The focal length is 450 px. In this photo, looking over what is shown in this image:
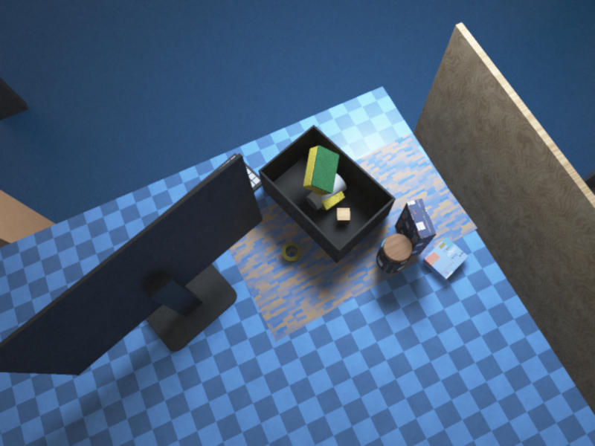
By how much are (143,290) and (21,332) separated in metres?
0.242

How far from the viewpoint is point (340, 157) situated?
1.207 meters

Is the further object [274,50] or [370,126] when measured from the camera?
[274,50]

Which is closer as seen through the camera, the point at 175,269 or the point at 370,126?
the point at 175,269

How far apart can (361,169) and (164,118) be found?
1.372 metres

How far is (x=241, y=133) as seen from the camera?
2.150 metres

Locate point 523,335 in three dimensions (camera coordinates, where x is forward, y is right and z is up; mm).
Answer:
(1118, 564, -282)

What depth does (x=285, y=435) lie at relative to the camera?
3.478ft

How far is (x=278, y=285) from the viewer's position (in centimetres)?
118.2

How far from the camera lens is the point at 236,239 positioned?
1080 mm

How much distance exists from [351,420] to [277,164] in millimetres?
671

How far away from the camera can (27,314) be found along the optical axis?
46.47 inches

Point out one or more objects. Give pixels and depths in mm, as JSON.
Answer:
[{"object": "monitor", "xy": [140, 274], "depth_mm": 857}, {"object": "jar", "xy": [394, 253], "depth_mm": 1080}, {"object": "box", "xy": [445, 259], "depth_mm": 1162}, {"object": "cube", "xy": [343, 215], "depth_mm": 1204}]

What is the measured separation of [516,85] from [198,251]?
191.8cm

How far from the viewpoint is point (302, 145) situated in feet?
4.067

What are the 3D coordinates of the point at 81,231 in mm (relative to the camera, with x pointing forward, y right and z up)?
(1255, -606, -24)

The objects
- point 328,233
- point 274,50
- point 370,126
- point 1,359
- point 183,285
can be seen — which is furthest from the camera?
point 274,50

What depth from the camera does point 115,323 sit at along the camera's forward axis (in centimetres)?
94.0
